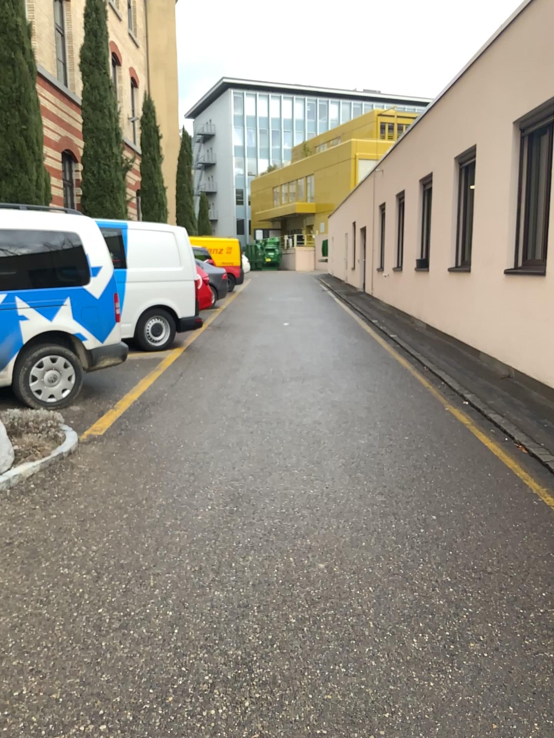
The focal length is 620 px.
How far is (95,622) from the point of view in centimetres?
254

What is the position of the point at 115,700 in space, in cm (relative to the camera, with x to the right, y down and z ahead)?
(-55, 117, 212)

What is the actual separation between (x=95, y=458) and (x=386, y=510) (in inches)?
84.1

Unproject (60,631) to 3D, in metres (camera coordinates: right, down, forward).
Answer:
(-0.86, 1.09, 2.47)

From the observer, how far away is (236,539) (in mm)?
3289

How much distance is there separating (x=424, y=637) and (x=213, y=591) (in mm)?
933

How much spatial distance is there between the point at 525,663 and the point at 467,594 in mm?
466

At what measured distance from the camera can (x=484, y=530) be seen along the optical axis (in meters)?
3.46

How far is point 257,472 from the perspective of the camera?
13.9 feet

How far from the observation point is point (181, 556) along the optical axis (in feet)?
10.1

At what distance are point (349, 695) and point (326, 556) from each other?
0.95m

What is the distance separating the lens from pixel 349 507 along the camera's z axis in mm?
3689

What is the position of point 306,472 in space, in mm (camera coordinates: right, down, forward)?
(205, 767, 4219)

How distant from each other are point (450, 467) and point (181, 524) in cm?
199

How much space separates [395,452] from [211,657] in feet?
8.35

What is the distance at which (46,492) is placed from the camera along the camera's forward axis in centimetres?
383

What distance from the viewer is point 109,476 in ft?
13.6

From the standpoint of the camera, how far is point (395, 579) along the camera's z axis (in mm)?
2918
